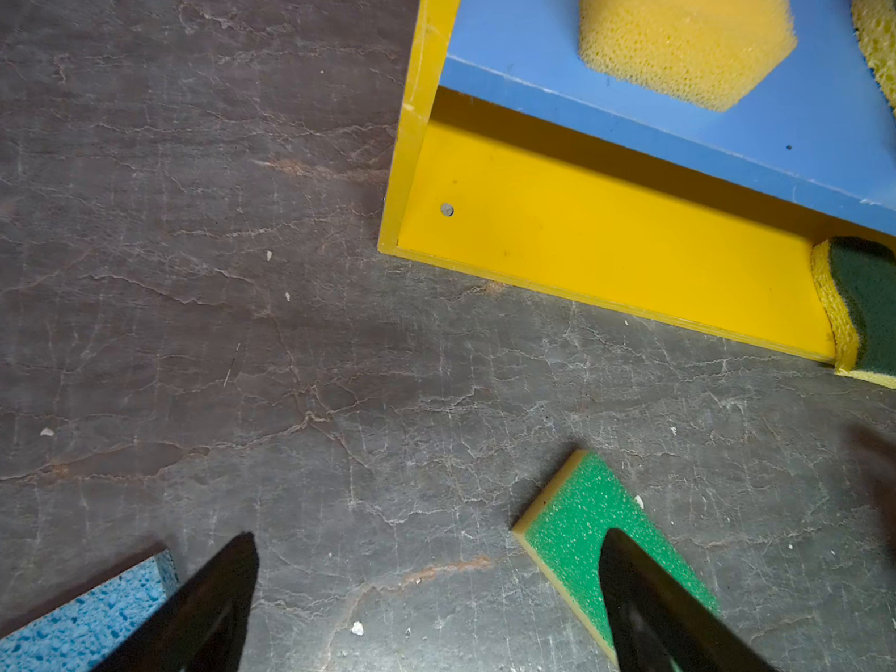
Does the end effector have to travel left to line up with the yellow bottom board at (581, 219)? Nope.
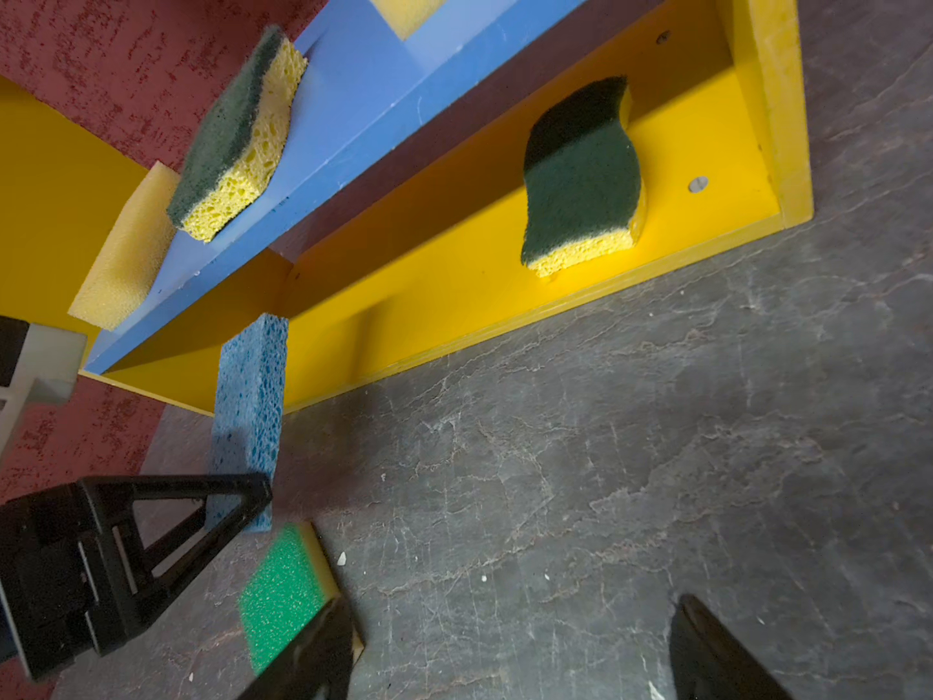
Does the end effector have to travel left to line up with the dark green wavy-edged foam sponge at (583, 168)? Nope.
